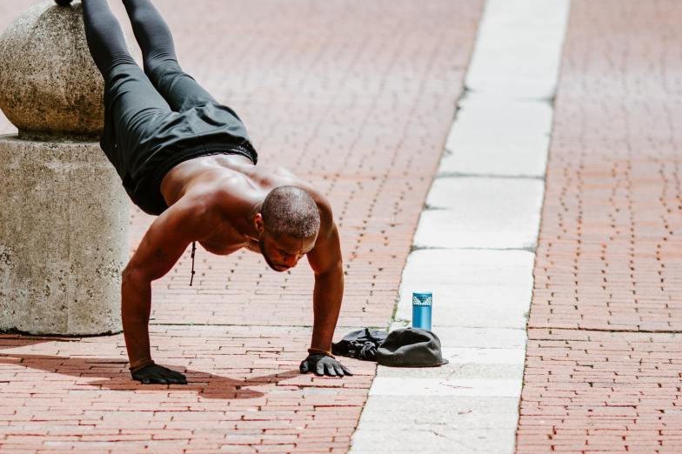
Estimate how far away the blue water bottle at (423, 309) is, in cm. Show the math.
Edge pixels: (423, 292), (422, 329)
Actual span: about 18.3 cm
Apparent span = sqrt((423 - 422)^2 + (329 - 292)^2) = 37 px
Focal length: about 2930 px
Distance from the camera = focal length * actual span / apparent span = 2930 * 18.3 / 37 = 1449.2 cm
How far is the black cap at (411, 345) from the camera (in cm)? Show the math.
Edge pixels: (376, 361), (447, 361)
Actual span: about 33.6 cm
Apparent span = 447 - 376 = 71 px
Distance from the camera = focal length * actual span / apparent span = 2930 * 33.6 / 71 = 1386.6 cm
